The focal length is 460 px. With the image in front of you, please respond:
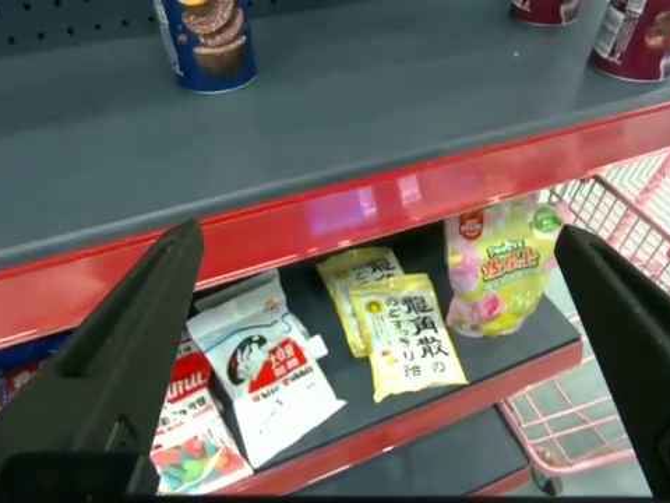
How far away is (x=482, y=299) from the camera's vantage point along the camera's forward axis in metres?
0.627

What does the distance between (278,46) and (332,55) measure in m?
0.055

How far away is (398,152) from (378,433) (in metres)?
0.431

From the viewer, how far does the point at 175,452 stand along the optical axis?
0.550 metres

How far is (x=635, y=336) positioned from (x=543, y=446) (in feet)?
3.478

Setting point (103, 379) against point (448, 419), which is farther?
point (448, 419)

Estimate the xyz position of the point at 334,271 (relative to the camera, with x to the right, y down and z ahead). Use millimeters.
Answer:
(-2, 34, 744)

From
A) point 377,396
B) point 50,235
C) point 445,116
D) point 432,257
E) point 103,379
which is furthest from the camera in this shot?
point 432,257

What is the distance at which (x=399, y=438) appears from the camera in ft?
2.031

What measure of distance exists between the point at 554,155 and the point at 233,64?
0.815 feet

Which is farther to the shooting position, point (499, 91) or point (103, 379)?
point (499, 91)

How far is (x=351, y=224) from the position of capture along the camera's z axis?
0.289m

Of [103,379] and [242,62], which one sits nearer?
[103,379]

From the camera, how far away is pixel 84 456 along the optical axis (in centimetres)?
6.4

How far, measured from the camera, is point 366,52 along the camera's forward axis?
1.358 ft

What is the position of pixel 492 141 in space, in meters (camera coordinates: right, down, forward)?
(0.106, -0.074, 0.309)

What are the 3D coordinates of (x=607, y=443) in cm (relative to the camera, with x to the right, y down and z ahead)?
(61.6, 43.4, 100.9)

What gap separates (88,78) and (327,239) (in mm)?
273

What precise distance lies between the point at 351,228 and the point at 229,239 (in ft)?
0.245

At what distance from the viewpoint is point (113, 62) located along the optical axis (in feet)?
1.386

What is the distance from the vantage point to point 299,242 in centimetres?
28.2

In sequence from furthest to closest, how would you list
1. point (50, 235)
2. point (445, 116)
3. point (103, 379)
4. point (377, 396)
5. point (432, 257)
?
point (432, 257) > point (377, 396) > point (445, 116) > point (50, 235) > point (103, 379)

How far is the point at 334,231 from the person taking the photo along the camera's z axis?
0.287m
